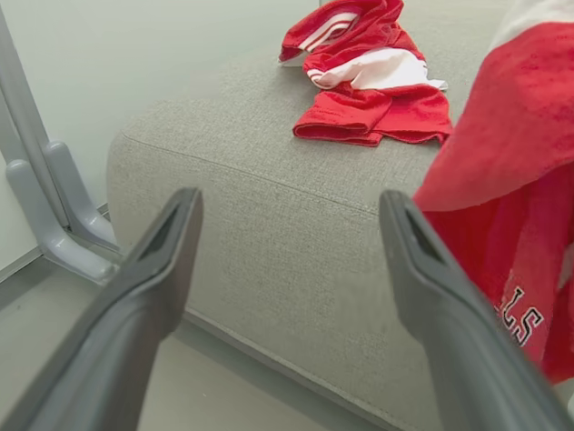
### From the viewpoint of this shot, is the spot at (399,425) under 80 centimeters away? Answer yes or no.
yes

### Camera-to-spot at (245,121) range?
about 48.1 centimeters

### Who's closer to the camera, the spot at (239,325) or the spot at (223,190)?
the spot at (223,190)

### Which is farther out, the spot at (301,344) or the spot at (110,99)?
the spot at (110,99)

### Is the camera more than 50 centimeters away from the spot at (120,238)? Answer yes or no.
yes

